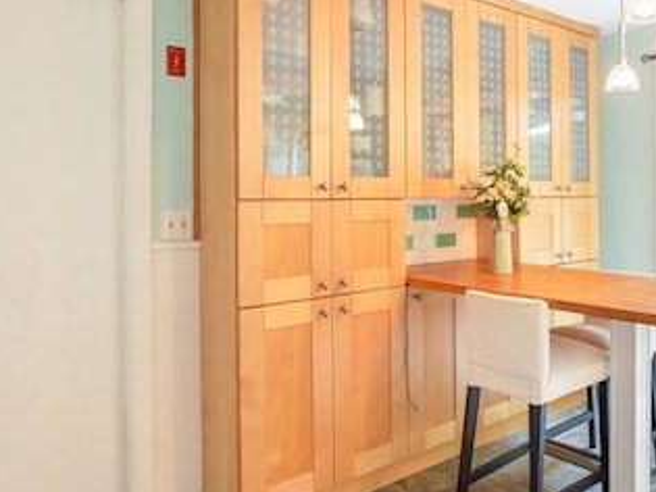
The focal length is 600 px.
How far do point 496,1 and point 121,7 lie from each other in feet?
6.02

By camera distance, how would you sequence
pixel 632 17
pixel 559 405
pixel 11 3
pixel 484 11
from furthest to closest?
pixel 559 405, pixel 484 11, pixel 11 3, pixel 632 17

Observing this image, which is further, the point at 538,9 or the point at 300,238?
the point at 538,9

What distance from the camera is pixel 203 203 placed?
262 centimetres

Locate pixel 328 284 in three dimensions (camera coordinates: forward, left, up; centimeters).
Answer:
(262, -2, -15)

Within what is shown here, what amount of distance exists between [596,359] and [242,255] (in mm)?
1465

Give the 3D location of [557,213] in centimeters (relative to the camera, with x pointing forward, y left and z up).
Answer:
(349, -141, 19)

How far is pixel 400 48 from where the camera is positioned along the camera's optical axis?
108 inches

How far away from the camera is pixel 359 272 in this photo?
271cm

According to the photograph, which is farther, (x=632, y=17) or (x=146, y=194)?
(x=146, y=194)

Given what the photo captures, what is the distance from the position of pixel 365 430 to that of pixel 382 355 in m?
0.32

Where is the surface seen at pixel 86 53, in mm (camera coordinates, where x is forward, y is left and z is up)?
(2491, 898, 755)

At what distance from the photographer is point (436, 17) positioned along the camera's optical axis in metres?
2.88

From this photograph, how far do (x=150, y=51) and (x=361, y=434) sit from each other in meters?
1.83

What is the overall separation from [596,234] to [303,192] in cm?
225

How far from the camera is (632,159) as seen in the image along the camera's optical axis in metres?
3.57

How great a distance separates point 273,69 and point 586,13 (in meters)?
2.07

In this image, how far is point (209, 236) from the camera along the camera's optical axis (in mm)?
2592

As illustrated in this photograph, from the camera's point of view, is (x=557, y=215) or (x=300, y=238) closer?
(x=300, y=238)

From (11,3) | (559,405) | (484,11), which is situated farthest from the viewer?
(559,405)

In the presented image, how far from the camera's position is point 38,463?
2.57 meters

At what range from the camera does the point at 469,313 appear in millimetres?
2353

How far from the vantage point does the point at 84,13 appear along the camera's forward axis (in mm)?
2471
